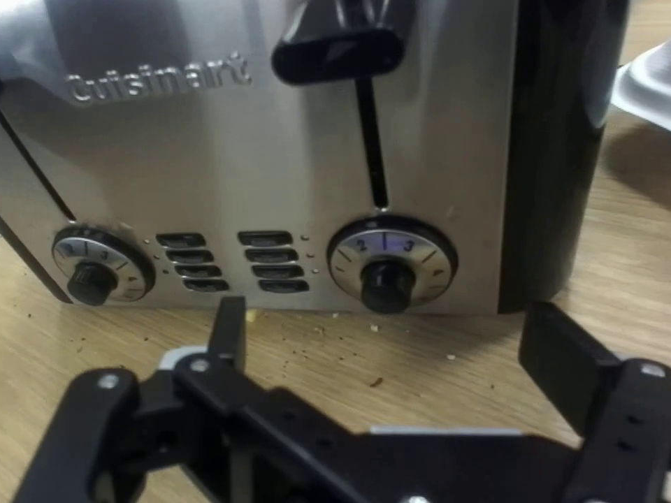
If the frame stays fixed, which way must the picture move to put the round black knob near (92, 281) in the centre, right or left?
1: left
2: right
=> 2
Raising the minimum range of a depth filter until one of the black lever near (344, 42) or the toaster is dropped, which goes first?
1: the black lever
2: the toaster
=> 1
Because of the round black knob, which side of the frame is the risky lane, right or left?
1: right
2: left
=> 2
After exchanging the positions of the black lever and the toaster, would the camera see the toaster as the nearer of the two?
1: no
2: yes
=> 2
